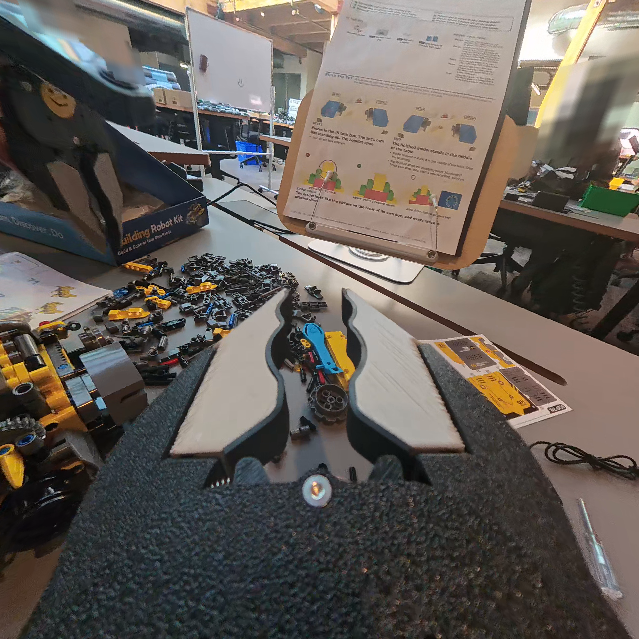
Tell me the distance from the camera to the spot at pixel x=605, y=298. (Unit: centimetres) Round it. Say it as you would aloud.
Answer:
two hundred twenty-one centimetres
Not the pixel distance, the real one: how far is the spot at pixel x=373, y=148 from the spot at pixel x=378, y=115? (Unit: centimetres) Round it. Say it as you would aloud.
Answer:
five centimetres
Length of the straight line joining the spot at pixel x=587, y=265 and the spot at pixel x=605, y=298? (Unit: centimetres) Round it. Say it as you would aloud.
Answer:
one hundred thirty-eight centimetres
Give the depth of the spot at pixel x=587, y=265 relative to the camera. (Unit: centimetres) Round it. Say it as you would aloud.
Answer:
one hundred thirty-one centimetres
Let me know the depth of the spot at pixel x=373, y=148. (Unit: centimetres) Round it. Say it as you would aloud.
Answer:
forty-two centimetres
